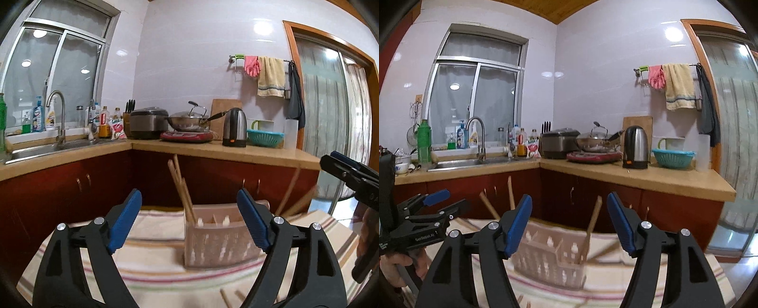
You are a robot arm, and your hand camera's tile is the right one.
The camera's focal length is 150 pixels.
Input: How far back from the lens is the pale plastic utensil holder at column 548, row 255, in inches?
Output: 8.6 inches from the camera.
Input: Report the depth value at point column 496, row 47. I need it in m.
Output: Somewhere near 1.366 metres.
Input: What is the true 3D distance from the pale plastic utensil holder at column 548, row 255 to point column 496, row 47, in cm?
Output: Roughly 218.0 centimetres in a straight line.
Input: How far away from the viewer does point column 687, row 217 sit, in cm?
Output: Its depth is about 37.7 centimetres.
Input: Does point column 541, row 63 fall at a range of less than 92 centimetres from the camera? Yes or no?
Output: no
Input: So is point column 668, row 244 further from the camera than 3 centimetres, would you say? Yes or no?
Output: yes
